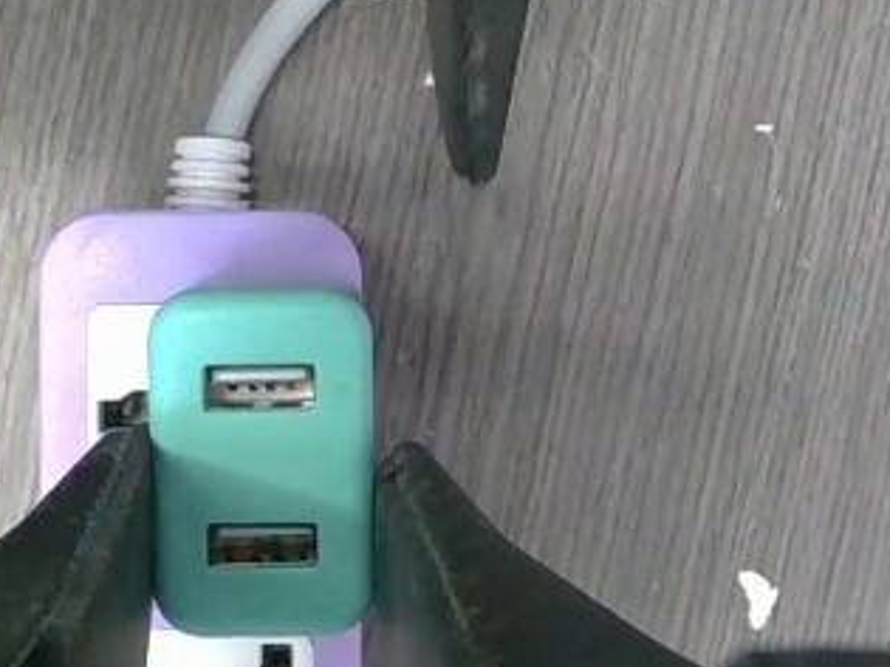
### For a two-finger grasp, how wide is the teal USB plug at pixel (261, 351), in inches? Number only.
1.0

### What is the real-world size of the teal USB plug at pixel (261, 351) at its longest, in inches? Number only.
1.5

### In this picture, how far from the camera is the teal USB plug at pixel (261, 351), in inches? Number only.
5.5

